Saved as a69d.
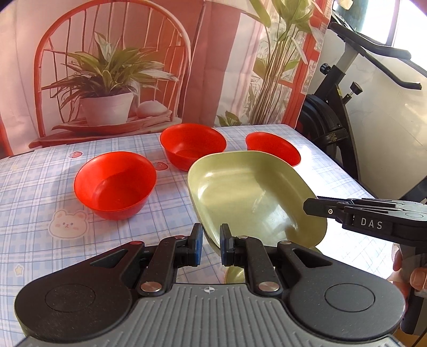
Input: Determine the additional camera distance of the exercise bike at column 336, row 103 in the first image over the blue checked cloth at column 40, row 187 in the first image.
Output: Estimated 426 mm.
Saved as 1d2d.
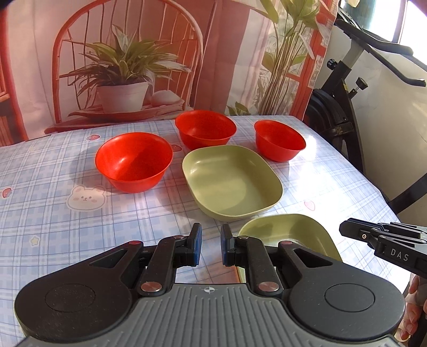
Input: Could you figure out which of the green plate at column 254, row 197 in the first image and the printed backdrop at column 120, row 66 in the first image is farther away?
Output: It would be the printed backdrop.
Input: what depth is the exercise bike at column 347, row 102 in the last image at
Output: I'd say 674 mm.
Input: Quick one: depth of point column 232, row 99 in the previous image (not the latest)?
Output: Estimated at 626 mm.
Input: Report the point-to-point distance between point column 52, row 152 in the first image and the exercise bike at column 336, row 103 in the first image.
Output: It's about 1014 mm.
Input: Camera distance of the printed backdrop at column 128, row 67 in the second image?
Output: Roughly 439 mm.
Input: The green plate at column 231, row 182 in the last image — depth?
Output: It's about 349 mm away.
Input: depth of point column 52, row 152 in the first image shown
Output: The camera is 346 mm from point column 52, row 152 in the first image shown.
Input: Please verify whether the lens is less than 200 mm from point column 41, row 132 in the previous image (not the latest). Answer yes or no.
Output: no
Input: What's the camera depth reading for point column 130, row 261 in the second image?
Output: About 73 mm.
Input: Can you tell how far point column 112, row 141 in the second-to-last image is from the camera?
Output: Point column 112, row 141 in the second-to-last image sits about 413 mm away.
